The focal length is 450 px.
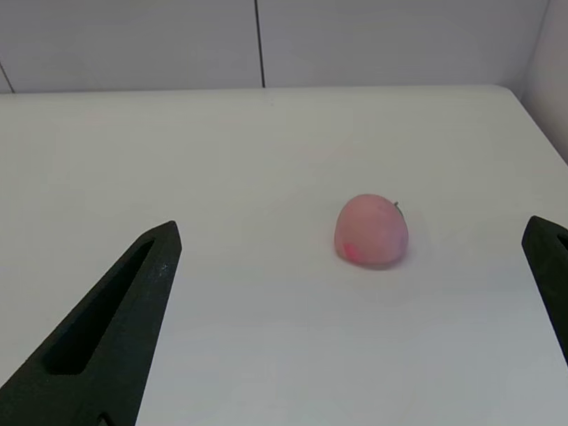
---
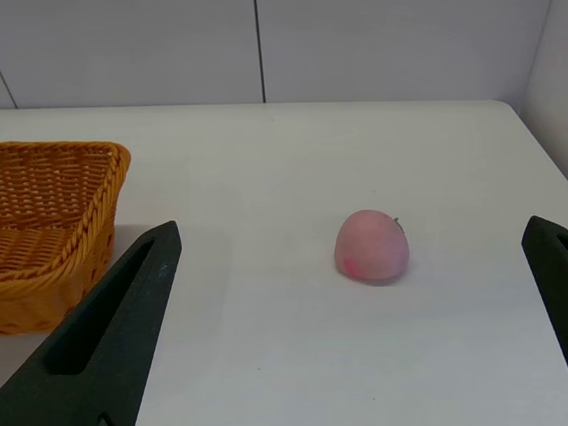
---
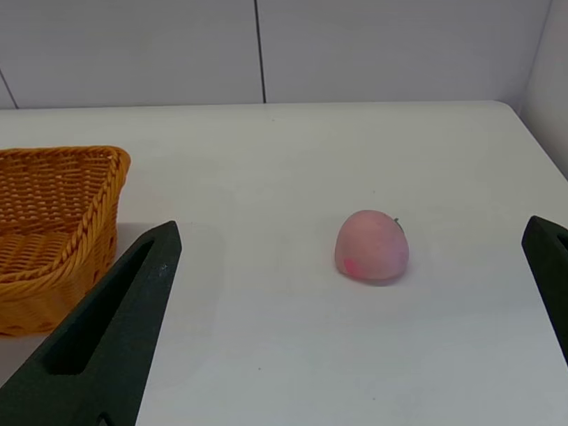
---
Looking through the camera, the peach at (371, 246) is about three hundred seventy-eight millimetres away.
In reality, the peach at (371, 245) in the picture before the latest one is sixty-five millimetres wide.
